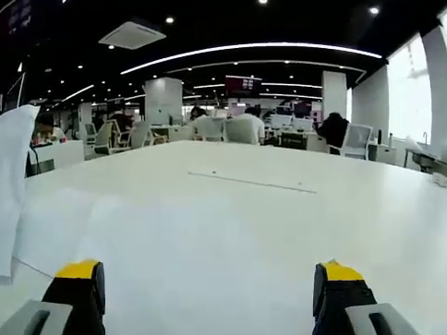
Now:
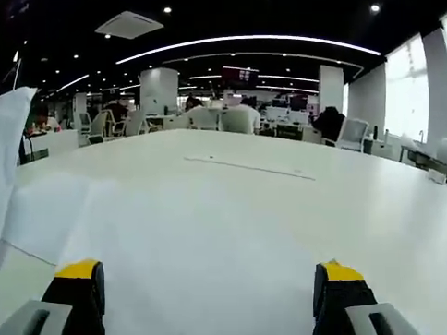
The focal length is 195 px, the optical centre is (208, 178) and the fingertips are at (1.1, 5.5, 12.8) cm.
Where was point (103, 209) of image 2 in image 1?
[109, 227]
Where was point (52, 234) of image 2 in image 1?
[59, 250]
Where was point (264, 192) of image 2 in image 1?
[267, 209]
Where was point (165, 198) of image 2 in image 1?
[170, 217]
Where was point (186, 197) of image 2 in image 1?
[189, 216]
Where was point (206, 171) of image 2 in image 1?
[209, 186]
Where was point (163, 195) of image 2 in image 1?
[167, 213]
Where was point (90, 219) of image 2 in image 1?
[96, 237]
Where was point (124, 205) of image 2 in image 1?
[129, 223]
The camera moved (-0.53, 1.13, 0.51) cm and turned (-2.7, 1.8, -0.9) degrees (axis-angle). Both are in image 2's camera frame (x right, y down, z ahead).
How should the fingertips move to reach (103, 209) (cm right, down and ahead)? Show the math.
Same point in image 1: (109, 227)
Lens distortion: too large to triangulate
Estimated depth: about 21.0 cm
Right of the camera: about -12.7 cm
Down from the camera: about 3.7 cm
From the fingertips = (right, down, depth) - fingertips = (-12.7, 3.7, 21.0) - (1.1, 5.5, 12.8) = (-13.8, -1.8, 8.2) cm
If I closed now, would that point be between the fingertips? no
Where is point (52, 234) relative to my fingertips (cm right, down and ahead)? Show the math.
Same point in image 1: (59, 250)
Lens distortion: too large to triangulate
Estimated depth: about 14.8 cm
Right of the camera: about -16.4 cm
Down from the camera: about 5.9 cm
From the fingertips = (right, down, depth) - fingertips = (-16.4, 5.9, 14.8) - (1.1, 5.5, 12.8) = (-17.5, 0.4, 2.0) cm
If I closed now, would that point be between the fingertips? no
